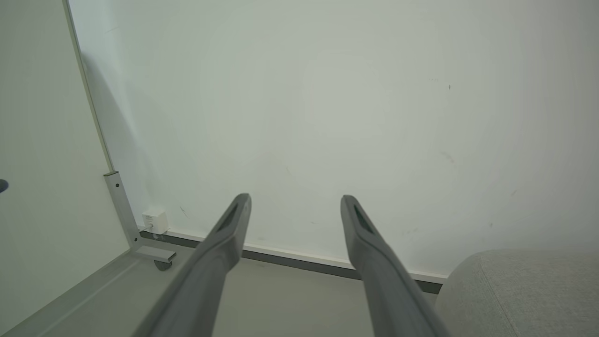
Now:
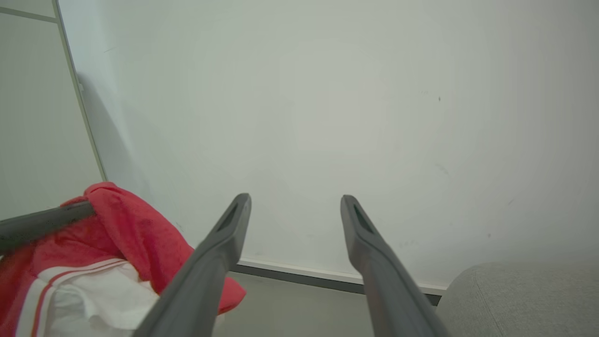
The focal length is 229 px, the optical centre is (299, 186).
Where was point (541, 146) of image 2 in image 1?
[548, 138]
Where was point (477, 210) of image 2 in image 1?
[481, 201]
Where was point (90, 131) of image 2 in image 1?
[95, 112]
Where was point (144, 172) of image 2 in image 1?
[148, 156]
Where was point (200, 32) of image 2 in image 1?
[209, 13]
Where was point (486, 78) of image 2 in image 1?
[497, 68]
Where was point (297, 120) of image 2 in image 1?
[305, 106]
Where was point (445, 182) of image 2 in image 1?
[451, 172]
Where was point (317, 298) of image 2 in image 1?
[319, 284]
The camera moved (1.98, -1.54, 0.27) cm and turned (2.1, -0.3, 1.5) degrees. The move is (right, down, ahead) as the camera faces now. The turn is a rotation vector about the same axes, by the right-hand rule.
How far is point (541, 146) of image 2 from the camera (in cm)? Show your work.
In image 1: (548, 138)
Lens distortion: too large to triangulate
Depth ~ 47.4 cm
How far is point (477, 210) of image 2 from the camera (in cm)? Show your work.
In image 1: (481, 201)
Lens distortion: small
Corrected for the turn = (481, 201) rotated by (-2.1, 0.3, -1.5) degrees = (484, 205)
Disparity in x = 484 - 477 = 7 px, too small to triangulate
Depth ~ 56.3 cm
